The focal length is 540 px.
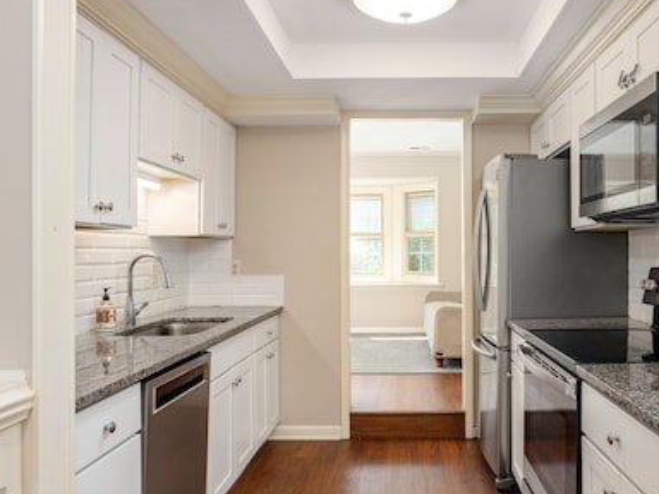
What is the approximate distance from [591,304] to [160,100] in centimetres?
235

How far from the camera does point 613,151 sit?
1874 mm

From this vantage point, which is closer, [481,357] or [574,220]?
[574,220]

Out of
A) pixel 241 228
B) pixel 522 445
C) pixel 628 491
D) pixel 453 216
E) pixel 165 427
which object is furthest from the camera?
pixel 453 216

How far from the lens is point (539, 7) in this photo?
2419 millimetres

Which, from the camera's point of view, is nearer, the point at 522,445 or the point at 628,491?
the point at 628,491

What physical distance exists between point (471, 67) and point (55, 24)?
2251mm

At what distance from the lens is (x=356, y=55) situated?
3.01m

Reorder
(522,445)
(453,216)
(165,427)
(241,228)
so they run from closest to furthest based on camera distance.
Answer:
(165,427) < (522,445) < (241,228) < (453,216)

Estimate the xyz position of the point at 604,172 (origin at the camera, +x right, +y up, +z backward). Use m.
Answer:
(1.07, 0.29, -1.96)

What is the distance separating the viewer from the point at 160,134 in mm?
2725

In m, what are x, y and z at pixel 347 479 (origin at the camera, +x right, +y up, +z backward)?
(0.11, -1.29, -3.03)

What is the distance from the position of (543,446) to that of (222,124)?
106 inches

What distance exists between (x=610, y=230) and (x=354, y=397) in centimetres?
243

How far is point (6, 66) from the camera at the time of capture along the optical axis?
117cm

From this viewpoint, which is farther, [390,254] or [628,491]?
[390,254]

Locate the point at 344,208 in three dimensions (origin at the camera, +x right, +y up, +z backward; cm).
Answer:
(12, 26, -374)

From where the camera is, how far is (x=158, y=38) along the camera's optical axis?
2.53 m

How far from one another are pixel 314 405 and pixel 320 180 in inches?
60.4

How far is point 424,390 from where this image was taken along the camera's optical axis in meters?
4.38

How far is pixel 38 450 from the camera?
1160 mm

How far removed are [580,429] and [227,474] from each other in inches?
70.8

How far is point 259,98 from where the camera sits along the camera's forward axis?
3509 millimetres
